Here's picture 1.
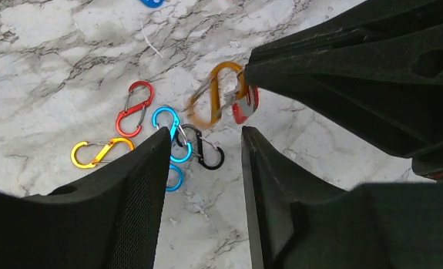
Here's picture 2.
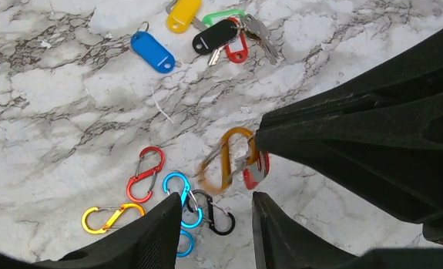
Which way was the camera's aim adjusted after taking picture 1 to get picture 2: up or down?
up
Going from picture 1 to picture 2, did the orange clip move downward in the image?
yes
